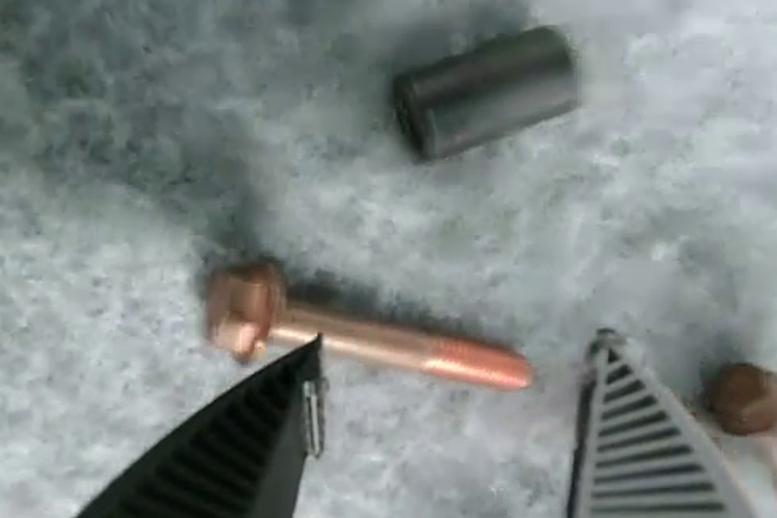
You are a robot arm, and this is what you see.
What is the length of the loose sleeve at its widest or tallest, whichever is longer? Reply in plain English.
The real-world length of the loose sleeve comes to approximately 3.6 cm.
narrower than 4 cm, the loose sleeve? Answer yes or no.
Yes.
Distance of the copper bolt from the lens? Reply in plain English.
The copper bolt lies at roughly 14.6 cm from the camera.
how far is the copper bolt at column 367, row 340 from the loose sleeve at column 485, row 92 in real life
Reply in plain English.
The loose sleeve and the copper bolt are 5.4 cm apart.
